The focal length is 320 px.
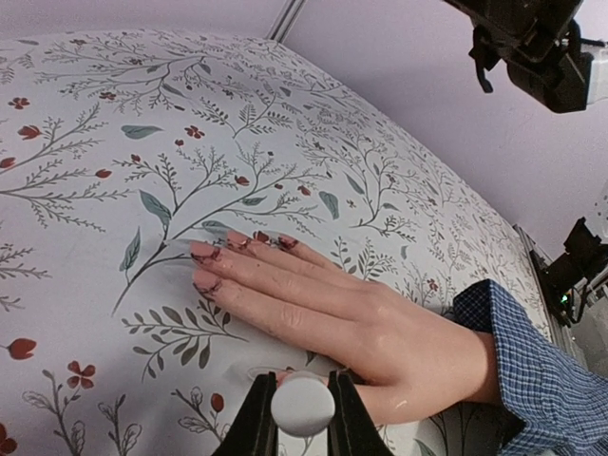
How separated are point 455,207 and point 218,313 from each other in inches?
16.40

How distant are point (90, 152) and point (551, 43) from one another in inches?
11.37

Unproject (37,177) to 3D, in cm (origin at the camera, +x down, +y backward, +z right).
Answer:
(-2.5, -13.6, -14.4)

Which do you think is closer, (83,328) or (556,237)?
(83,328)

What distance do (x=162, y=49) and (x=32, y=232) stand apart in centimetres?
30.2

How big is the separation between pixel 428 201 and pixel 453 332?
0.854 feet

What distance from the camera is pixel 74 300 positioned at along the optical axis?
4.36 inches

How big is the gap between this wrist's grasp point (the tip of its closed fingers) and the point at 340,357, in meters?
0.050

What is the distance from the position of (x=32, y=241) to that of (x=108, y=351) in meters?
0.064

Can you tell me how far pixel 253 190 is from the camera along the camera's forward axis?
0.226m

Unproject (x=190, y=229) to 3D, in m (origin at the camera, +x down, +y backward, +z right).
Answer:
(0.003, -0.173, -0.061)

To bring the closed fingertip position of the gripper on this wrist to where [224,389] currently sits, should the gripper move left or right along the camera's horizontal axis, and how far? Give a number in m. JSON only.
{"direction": "left", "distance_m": 0.032}

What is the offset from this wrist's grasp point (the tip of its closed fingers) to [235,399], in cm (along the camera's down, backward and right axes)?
(2.2, -2.7, -2.8)

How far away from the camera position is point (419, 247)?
29.6 cm

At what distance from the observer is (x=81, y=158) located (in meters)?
0.162

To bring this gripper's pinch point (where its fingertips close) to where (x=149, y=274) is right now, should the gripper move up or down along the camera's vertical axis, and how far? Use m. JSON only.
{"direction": "up", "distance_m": 0.028}

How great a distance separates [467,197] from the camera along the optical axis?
0.543 m

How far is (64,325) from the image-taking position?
0.101 m

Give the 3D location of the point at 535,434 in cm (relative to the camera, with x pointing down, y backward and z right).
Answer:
(11.2, -11.5, 12.4)

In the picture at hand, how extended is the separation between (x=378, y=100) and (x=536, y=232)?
0.493m

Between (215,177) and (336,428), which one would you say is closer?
(336,428)

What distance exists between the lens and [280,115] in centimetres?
34.7

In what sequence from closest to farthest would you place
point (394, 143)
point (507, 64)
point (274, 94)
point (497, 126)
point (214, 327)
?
point (214, 327) < point (507, 64) < point (274, 94) < point (394, 143) < point (497, 126)

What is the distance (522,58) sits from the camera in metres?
0.210

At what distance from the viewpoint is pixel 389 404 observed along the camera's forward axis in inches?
5.16

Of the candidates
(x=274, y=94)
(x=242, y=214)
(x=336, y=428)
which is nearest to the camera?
(x=336, y=428)

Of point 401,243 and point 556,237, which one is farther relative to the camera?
point 556,237
